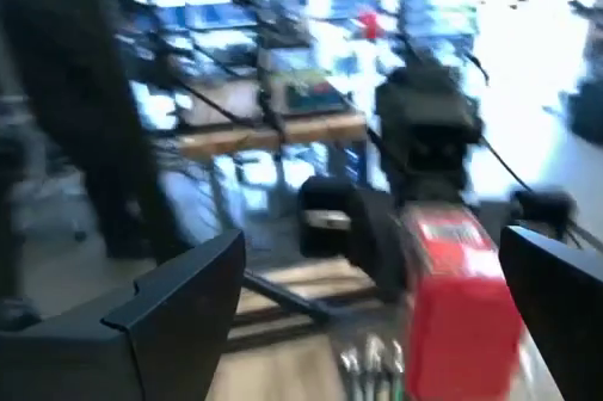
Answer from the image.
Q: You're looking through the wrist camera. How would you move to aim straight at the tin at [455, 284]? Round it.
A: Right: 3 centimetres / down: 4 centimetres
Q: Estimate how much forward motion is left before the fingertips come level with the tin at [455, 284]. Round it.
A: 3 centimetres
